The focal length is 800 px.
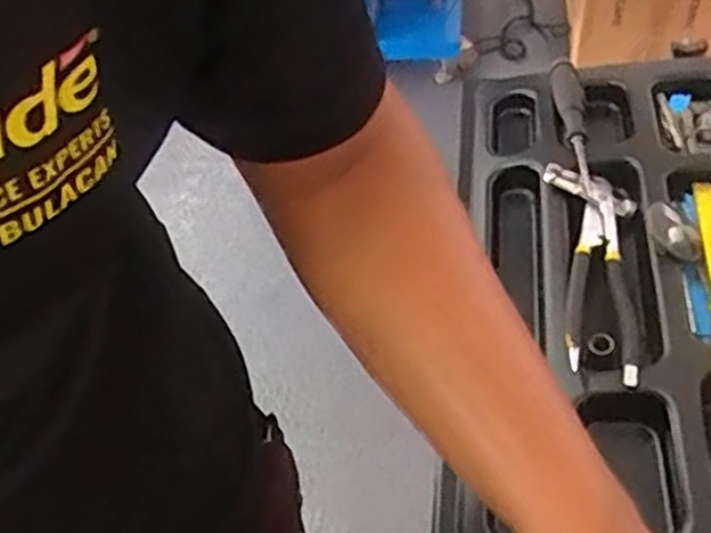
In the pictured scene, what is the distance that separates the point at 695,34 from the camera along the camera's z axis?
6.119ft

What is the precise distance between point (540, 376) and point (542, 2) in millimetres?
2033

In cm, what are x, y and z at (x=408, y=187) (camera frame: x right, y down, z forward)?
(2.5, -3.7, 36.9)

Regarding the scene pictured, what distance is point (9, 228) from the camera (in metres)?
0.239

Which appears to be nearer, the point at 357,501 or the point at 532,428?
the point at 532,428

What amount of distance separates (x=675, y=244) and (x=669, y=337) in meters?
0.084

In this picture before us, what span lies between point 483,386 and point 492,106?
55.6cm

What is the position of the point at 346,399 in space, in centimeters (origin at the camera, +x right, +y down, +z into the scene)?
(-1.5, 24.6, 148.0)

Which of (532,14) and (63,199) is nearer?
(63,199)

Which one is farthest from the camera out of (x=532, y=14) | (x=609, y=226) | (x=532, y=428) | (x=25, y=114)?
(x=532, y=14)

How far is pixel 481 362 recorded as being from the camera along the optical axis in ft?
1.195

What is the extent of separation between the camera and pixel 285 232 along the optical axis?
0.401 metres

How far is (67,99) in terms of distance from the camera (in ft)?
0.760

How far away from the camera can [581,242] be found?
0.686 m

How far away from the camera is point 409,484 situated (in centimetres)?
141.9

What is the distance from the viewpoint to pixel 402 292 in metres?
0.373

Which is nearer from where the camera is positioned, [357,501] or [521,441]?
[521,441]

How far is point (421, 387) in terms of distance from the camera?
373mm

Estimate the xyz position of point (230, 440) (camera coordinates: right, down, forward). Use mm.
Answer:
(-88, 124, 572)

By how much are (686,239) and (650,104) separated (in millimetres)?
203

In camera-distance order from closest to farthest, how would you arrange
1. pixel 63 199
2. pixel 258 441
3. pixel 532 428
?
pixel 63 199 → pixel 532 428 → pixel 258 441

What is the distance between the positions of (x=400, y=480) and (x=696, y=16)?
130.8cm

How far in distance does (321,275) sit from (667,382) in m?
0.344
